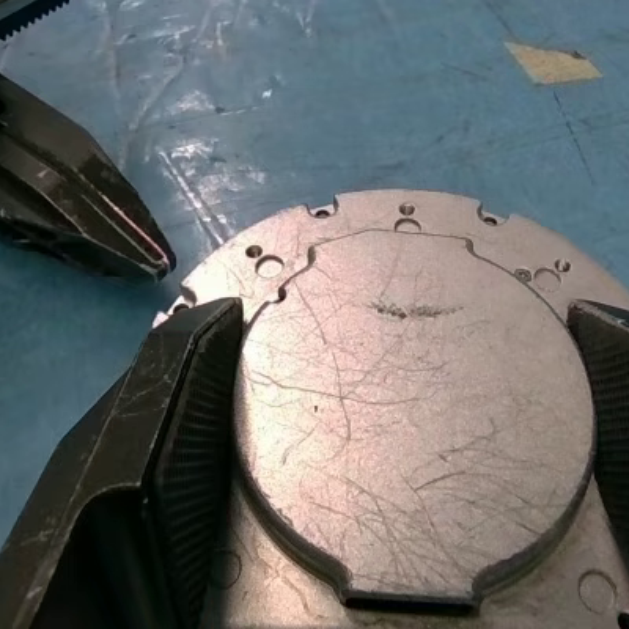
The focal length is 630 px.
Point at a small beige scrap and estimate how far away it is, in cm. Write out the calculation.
Position in the image: (552, 63)
Endpoints: (518, 61), (602, 75)
Span in the image = √((602 − 518)² + (75 − 61)²) = 85 px
Real span ≈ 2.8 cm
Depth = focal length × real span / span in the image = 630 × 2.8 / 85 = 20.8 cm
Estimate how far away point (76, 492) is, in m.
0.061
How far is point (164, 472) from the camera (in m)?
0.065
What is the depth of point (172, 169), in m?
0.190
